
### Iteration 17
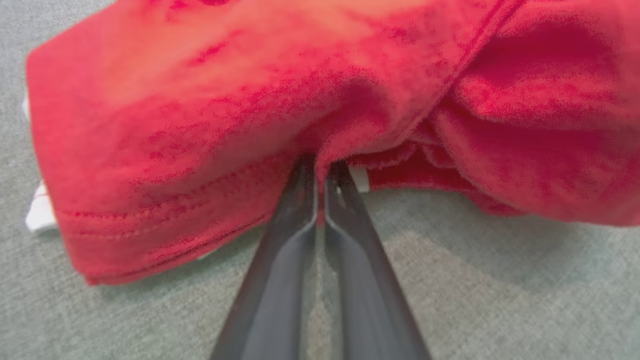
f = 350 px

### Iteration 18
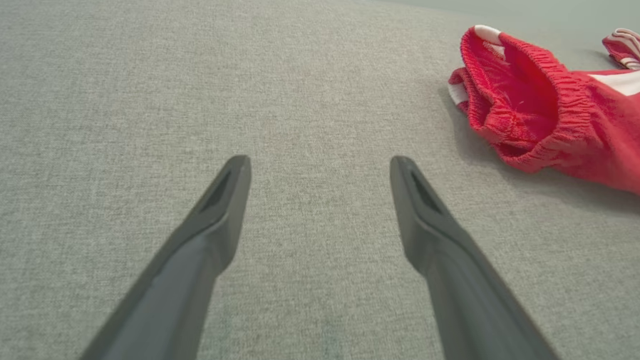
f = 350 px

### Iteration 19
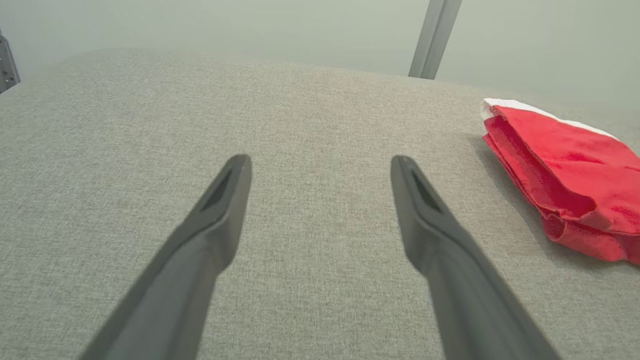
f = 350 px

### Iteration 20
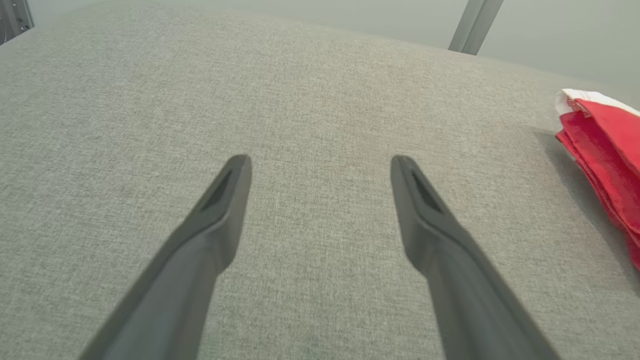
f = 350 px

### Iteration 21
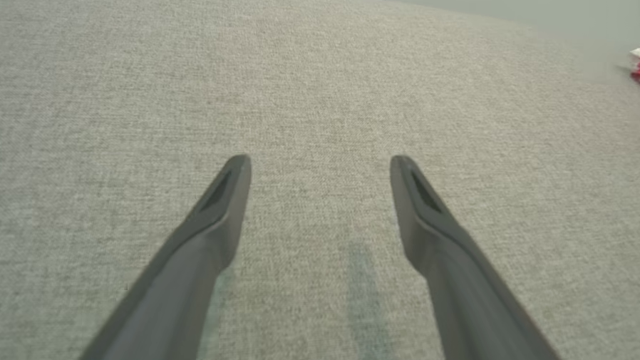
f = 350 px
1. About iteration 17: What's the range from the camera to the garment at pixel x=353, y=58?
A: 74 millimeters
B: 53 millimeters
A
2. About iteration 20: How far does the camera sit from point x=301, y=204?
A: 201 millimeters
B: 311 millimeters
A
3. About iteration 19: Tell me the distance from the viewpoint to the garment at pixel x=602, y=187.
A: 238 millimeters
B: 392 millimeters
A
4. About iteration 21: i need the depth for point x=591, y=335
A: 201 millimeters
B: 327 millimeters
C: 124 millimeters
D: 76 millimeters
C
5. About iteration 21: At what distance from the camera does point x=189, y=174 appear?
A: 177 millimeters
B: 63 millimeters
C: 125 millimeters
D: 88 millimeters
C
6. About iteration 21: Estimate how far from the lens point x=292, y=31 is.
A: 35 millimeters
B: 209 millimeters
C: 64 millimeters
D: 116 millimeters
B
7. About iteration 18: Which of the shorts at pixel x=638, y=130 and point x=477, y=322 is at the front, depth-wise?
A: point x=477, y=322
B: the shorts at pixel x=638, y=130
A
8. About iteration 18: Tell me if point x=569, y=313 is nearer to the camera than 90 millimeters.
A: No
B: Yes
A
